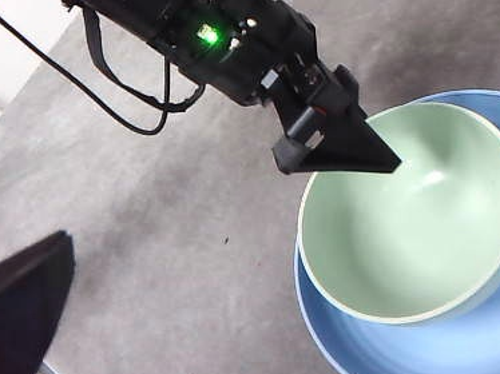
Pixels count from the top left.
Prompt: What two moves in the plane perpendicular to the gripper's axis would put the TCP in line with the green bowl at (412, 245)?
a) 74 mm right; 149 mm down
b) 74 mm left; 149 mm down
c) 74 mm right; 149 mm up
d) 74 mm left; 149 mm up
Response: a

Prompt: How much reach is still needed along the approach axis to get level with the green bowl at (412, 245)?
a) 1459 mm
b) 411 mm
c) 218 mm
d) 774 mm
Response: c

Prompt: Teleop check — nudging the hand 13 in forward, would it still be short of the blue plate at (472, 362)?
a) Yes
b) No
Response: b

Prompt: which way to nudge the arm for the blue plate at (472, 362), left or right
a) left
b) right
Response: b

